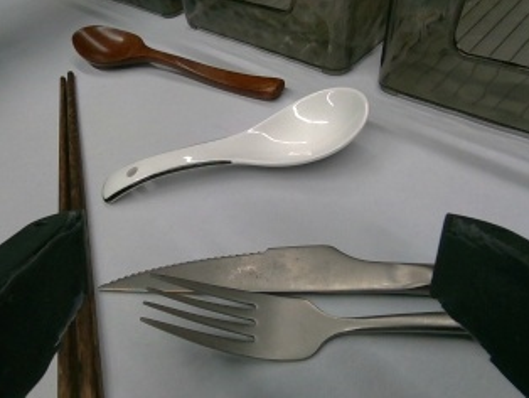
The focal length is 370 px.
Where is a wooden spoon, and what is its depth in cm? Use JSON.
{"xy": [110, 48], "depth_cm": 26.5}
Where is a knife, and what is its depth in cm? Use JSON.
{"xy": [292, 268], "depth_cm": 14.1}
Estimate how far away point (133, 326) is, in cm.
13.9
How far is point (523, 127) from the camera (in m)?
0.163
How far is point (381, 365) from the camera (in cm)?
11.5
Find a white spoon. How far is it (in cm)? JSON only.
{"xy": [317, 123], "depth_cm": 17.6}
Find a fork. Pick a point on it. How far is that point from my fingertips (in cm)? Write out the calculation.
Where the fingertips would meet: pixel (251, 217), depth ≈ 11.2 cm
Fork: pixel (283, 328), depth ≈ 12.8 cm
Forward = object depth − fingertip depth = 12.8 − 11.2 = 1.6 cm
Right of the fingertips ≈ 1.3 cm
Down from the fingertips ≈ 4.0 cm
Straight-line distance = √(forward² + right² + down²) = √(1.6² + 1.3² + 4.0²) = 4.5 cm
